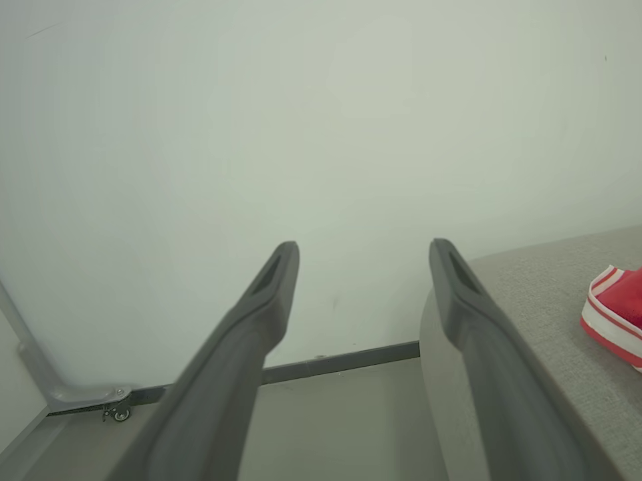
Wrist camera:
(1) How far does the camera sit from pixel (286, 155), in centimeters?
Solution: approx. 65.0 centimeters
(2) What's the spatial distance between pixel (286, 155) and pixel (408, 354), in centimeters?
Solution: approx. 54.6 centimeters
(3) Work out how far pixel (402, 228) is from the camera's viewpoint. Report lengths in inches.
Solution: approx. 27.1 inches
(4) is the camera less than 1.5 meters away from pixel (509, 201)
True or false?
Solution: true
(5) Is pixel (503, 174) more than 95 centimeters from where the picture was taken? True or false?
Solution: false
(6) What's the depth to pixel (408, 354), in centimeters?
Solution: approx. 80.2 centimeters
